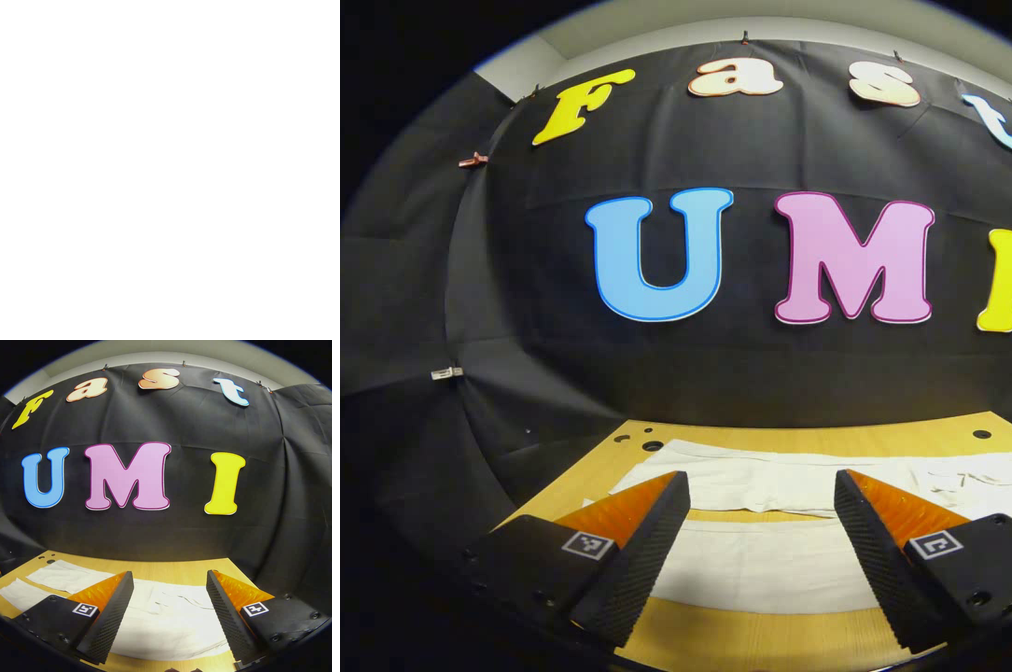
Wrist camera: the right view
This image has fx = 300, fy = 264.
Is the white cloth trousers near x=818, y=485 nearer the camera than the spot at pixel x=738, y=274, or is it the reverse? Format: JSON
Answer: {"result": "white cloth trousers near x=818, y=485"}
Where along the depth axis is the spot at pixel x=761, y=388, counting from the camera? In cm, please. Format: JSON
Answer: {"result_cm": 66.8}
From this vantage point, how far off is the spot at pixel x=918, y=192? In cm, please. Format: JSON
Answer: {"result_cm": 40.2}
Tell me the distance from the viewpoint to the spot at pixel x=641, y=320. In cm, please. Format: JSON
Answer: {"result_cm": 67.7}
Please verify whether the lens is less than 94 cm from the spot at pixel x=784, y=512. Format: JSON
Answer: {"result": true}
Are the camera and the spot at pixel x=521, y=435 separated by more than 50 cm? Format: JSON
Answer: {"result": true}
